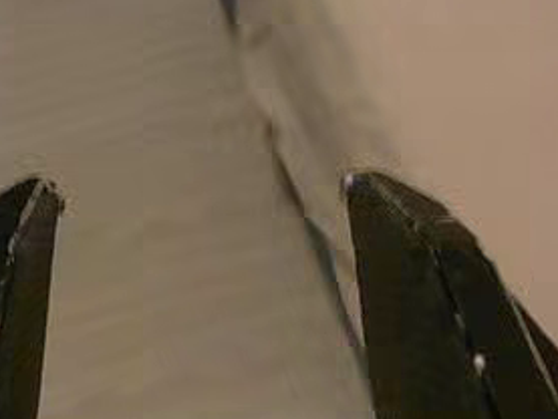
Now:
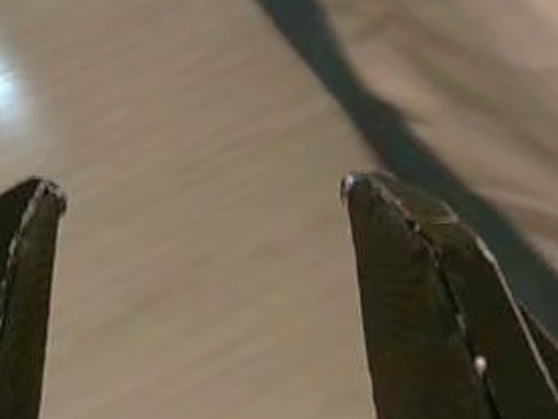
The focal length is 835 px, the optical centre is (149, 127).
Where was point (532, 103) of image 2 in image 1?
[336, 138]
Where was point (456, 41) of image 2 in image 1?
[299, 65]
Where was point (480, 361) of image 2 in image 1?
on the gripper
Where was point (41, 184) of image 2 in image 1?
on the gripper
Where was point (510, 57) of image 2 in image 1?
[326, 89]
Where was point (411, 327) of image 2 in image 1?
on the gripper
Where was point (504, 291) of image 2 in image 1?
on the gripper
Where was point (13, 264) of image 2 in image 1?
on the gripper
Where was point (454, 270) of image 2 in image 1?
on the gripper
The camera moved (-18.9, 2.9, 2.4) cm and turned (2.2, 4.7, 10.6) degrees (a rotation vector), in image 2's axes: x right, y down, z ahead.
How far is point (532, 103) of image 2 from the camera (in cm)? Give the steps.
In image 1: (336, 138)
Lens distortion: small
With the camera's turn undone = (336, 138) rotated by (-2.2, -4.7, -10.6) degrees = (267, 142)
Disparity in x = 267 − 532 = -265 px
Pixels from centre = 267 − 149 = 118 px
Depth = (focal length × move right − pixels from centre × move ahead) / disparity = (835 × (-18.9) − 118 × 2.4) / (-265) = (-15781.5 − 283.2) / (-265) = -16064.7 / (-265) = 60.6 cm
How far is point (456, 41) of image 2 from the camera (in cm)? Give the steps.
In image 1: (299, 65)
Lens distortion: small
With the camera's turn undone = (299, 65) rotated by (-2.2, -4.7, -10.6) degrees = (218, 78)
Disparity in x = 218 − 456 = -238 px
Pixels from centre = 218 − 149 = 69 px
Depth = (focal length × move right − pixels from centre × move ahead) / disparity = (835 × (-18.9) − 69 × 2.4) / (-238) = (-15781.5 − 165.6) / (-238) = -15947.1 / (-238) = 67.0 cm
